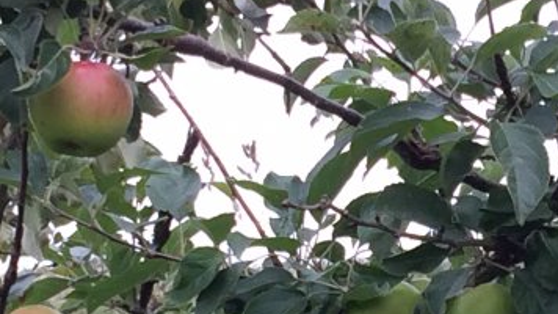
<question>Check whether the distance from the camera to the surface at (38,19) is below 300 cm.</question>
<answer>yes</answer>
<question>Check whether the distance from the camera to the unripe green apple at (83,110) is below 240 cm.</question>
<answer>yes</answer>
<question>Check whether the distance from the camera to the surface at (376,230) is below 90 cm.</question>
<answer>no</answer>
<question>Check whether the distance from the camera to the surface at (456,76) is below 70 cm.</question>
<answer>no</answer>
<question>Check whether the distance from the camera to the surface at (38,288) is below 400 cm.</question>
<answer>yes</answer>
